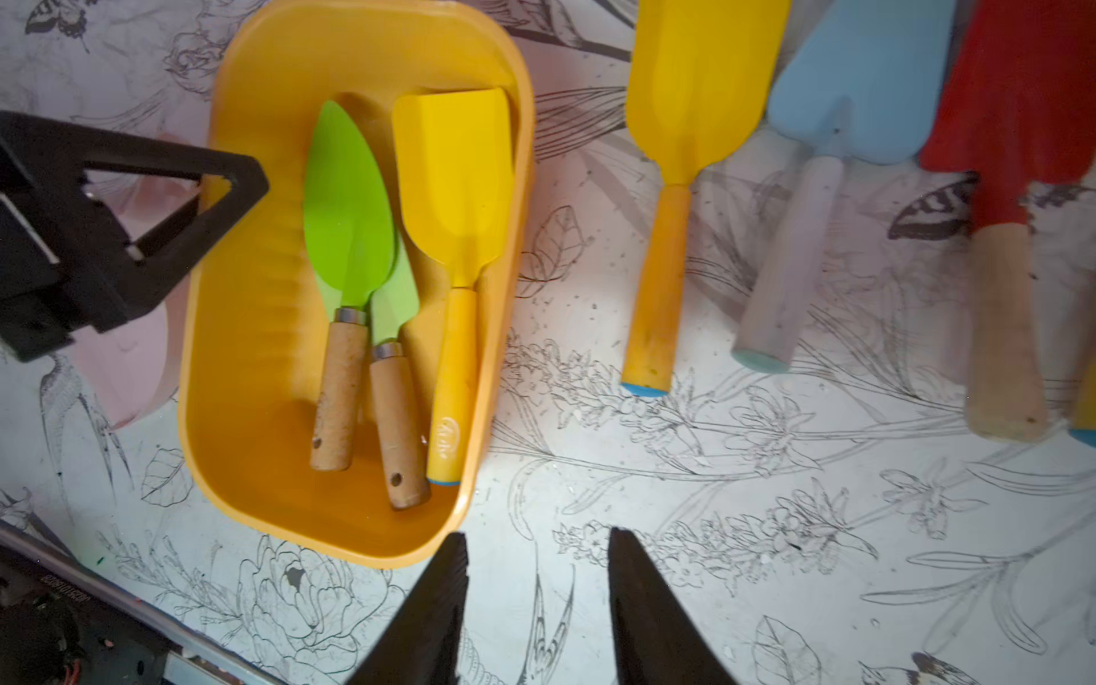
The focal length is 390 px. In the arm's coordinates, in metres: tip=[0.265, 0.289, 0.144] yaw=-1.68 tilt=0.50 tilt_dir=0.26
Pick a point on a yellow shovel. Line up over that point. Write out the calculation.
Yellow shovel: at (705, 44)
Where the gripper would land: (584, 427)
Error right in the picture: about 0.061 m
Error up in the picture: about 0.192 m
Picture right, in the arm's axes = (cos(yaw), sin(yaw)) = (cos(-1.68), sin(-1.68)) = (-0.109, -0.994)
Picture up, in the arm's axes = (-sin(yaw), cos(yaw)) = (0.994, -0.109)
Move = error right * picture right + error up * picture up = 0.061 * (-0.109, -0.994) + 0.192 * (0.994, -0.109) = (0.184, -0.082) m
New position = tip + move = (0.265, 0.289) + (0.184, -0.082) = (0.449, 0.207) m
Length of the move = sqrt(0.184^2 + (-0.082)^2) = 0.201 m
Lined up to begin with (within 0.02 m)? 0.201 >= 0.02, so no
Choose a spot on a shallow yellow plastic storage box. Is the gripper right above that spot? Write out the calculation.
Shallow yellow plastic storage box: at (359, 53)
Where the gripper would land: (584, 427)
Error right in the picture: about -0.116 m
Error up in the picture: about 0.188 m
Picture right, in the arm's axes = (cos(yaw), sin(yaw)) = (cos(-1.68), sin(-1.68)) = (-0.109, -0.994)
Picture up, in the arm's axes = (-sin(yaw), cos(yaw)) = (0.994, -0.109)
Move = error right * picture right + error up * picture up = -0.116 * (-0.109, -0.994) + 0.188 * (0.994, -0.109) = (0.200, 0.095) m
New position = tip + move = (0.265, 0.289) + (0.200, 0.095) = (0.465, 0.384) m
Length of the move = sqrt(0.200^2 + 0.095^2) = 0.221 m
Lined up (within 0.02 m)? 0.221 >= 0.02, so no
